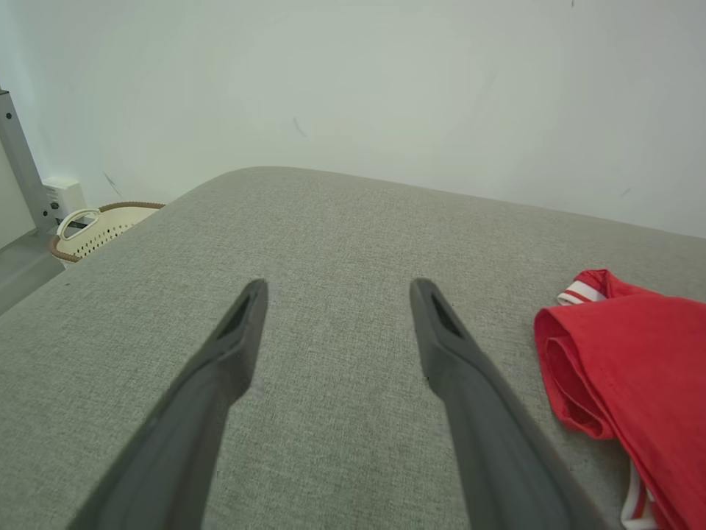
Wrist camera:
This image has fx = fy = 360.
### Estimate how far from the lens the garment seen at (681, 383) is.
0.189 meters

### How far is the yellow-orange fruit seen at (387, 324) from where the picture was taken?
I can't spot any yellow-orange fruit.

